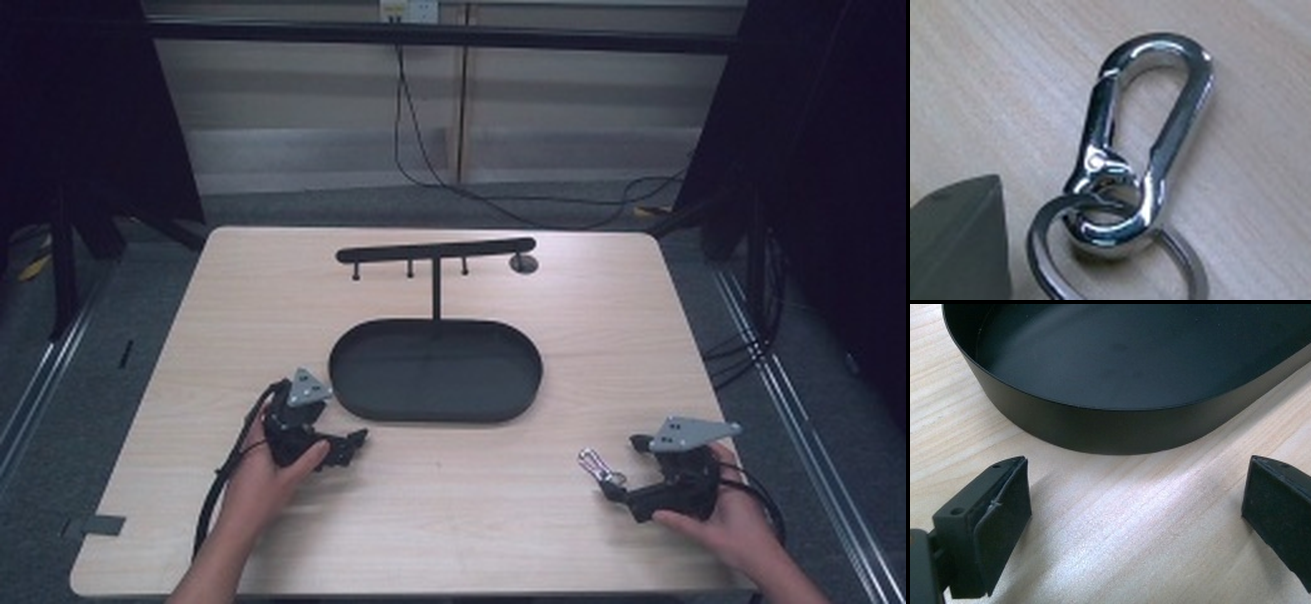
Straight-line distance, the surface at [1277, 162] to the surface at [1009, 137]: 5.3 cm.
The surface at [1064, 50] is at a depth of 13.2 cm.
The z-distance from the camera to the surface at [1009, 137] is 12.2 cm.
The range from the camera to the surface at [1244, 140] is 11.5 cm.
The camera is separated from the surface at [1277, 162] by 11.2 cm.
Of the surface at [1244, 74] and the surface at [1175, 282], the one farther from the camera is the surface at [1244, 74].
In camera coordinates, the surface at [1159, 195] has a depth of 10.6 cm.
